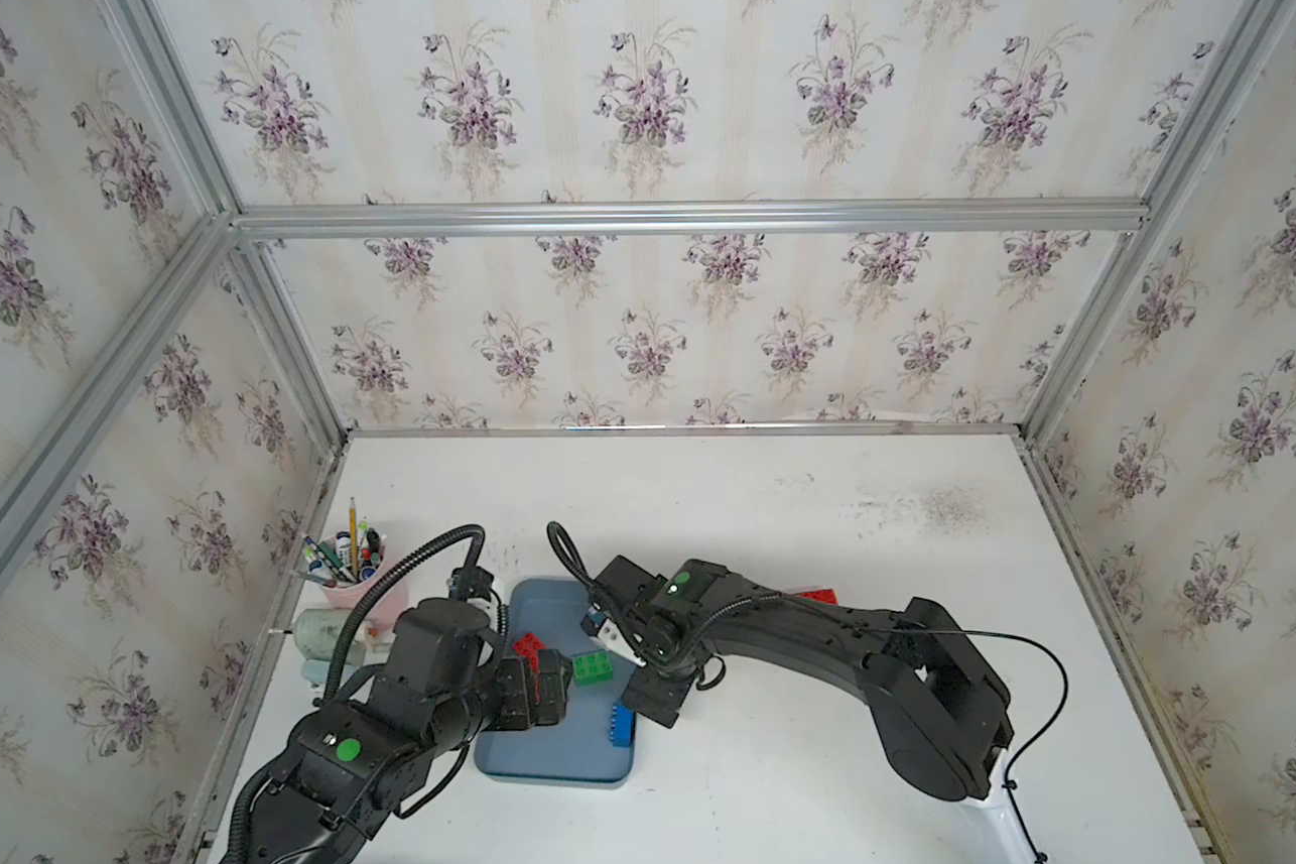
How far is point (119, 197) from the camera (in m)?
0.793
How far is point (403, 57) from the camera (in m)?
0.850
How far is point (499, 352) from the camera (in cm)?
117.0
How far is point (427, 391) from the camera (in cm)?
122.0
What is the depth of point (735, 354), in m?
1.188
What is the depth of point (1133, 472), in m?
1.055
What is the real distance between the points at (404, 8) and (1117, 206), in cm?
91.4
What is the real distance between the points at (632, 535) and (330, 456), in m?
0.568
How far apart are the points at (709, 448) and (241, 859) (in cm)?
92.0
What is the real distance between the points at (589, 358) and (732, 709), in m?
0.587
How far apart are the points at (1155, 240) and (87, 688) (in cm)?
137.0
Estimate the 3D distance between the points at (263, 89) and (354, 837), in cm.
83.8
